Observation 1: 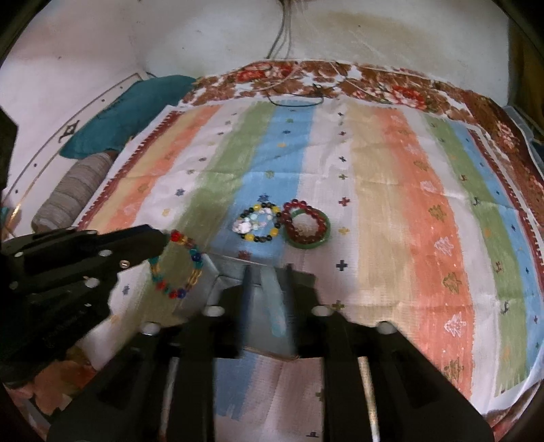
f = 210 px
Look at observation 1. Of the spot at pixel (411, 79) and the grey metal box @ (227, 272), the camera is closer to the grey metal box @ (227, 272).
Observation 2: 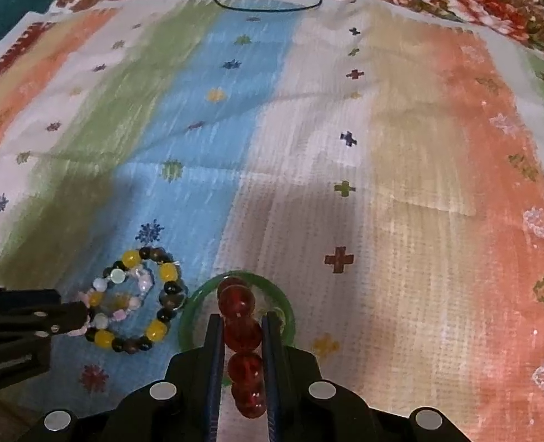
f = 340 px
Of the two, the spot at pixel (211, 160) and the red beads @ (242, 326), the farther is the spot at pixel (211, 160).
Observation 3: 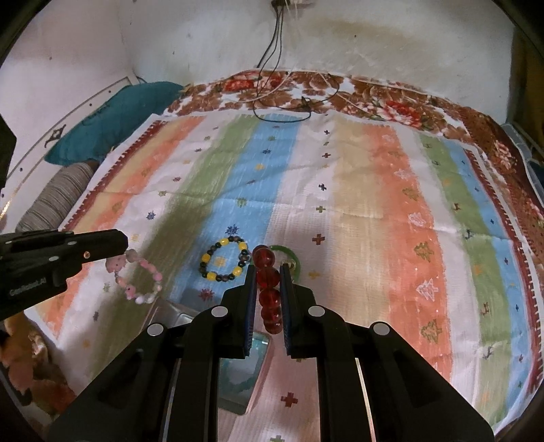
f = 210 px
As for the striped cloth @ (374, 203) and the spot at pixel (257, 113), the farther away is the spot at pixel (257, 113).
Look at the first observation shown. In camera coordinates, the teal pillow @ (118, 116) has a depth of 599 millimeters.
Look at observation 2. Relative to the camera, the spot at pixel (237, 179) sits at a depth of 272 millimeters.
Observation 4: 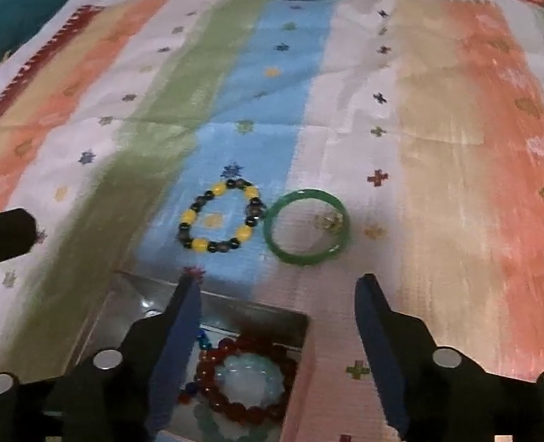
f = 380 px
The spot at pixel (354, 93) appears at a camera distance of 411 millimeters.
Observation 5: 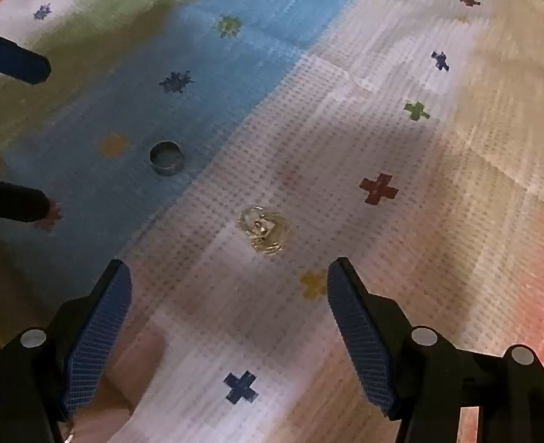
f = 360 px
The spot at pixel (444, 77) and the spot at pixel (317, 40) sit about 92 millimeters from each other.
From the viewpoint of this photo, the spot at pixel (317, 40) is 223 millimeters away.
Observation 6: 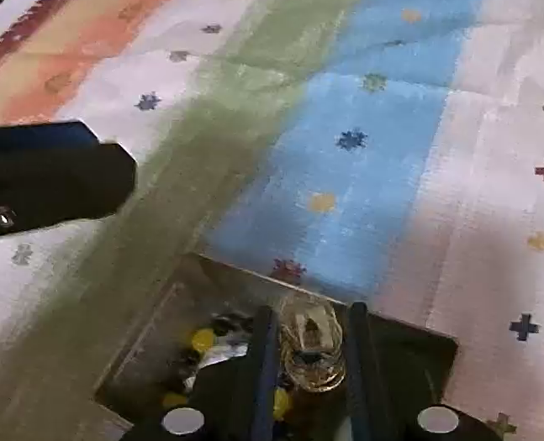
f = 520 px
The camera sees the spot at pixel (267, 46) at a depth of 457 millimeters.
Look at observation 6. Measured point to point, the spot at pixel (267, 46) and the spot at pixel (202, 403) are 414 millimeters apart.
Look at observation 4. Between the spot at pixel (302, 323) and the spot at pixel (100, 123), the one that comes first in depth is the spot at pixel (302, 323).
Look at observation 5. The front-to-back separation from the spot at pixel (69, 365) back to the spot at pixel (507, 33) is 167 millimeters.
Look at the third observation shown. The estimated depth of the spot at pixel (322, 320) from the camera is 73 millimeters.
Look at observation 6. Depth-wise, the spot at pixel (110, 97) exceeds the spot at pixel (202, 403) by 365 millimeters.
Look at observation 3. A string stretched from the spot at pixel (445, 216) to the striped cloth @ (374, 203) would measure 174 millimeters.
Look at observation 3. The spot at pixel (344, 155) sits 446 millimeters from the camera.
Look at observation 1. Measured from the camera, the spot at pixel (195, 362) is 55 millimeters away.
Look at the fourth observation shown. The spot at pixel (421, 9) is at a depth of 521 millimeters.
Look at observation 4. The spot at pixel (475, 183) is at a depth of 322 millimeters.
